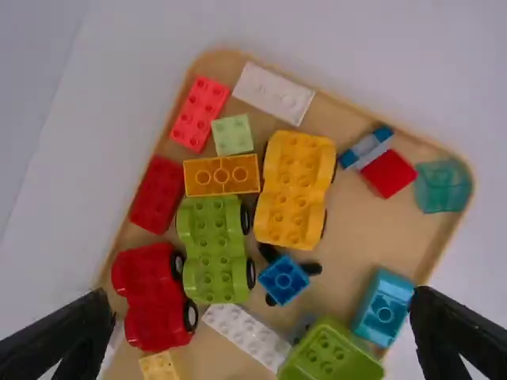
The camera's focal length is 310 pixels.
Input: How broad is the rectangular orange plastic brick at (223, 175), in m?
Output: 0.032
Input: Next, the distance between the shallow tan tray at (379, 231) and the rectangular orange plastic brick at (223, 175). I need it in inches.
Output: 5.8
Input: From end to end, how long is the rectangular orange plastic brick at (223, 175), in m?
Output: 0.065
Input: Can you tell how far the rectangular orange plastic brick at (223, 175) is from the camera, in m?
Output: 0.264
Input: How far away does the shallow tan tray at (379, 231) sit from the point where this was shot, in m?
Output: 0.273
